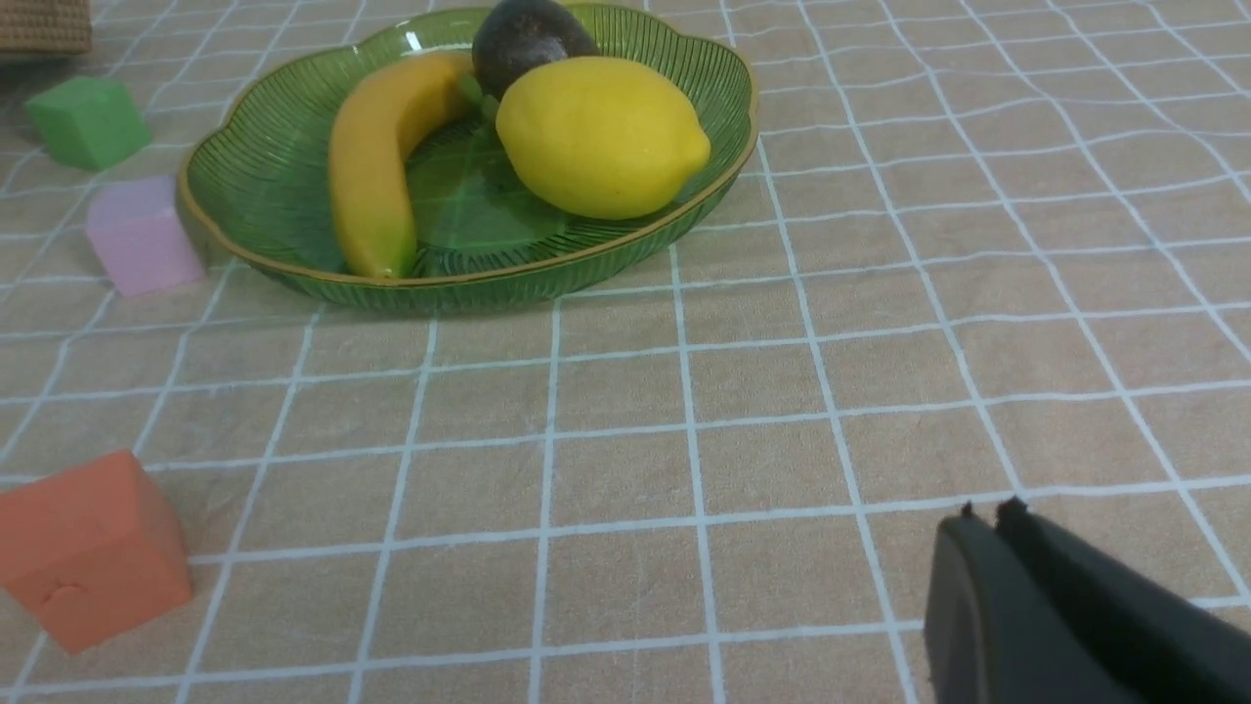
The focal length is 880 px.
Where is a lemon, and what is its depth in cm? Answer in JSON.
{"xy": [597, 120], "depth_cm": 34.9}
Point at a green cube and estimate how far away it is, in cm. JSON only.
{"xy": [84, 113], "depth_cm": 44.6}
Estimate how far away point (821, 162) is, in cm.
41.6
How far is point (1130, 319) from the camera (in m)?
0.32
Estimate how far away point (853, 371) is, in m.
0.31
